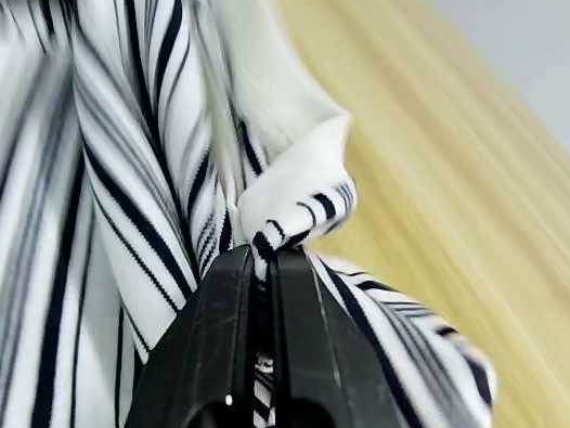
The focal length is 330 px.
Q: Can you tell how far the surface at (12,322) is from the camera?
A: 0.119 metres
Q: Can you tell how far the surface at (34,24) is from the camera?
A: 0.185 metres
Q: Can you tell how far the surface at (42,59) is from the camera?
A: 0.177 metres
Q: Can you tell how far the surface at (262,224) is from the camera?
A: 0.090 metres
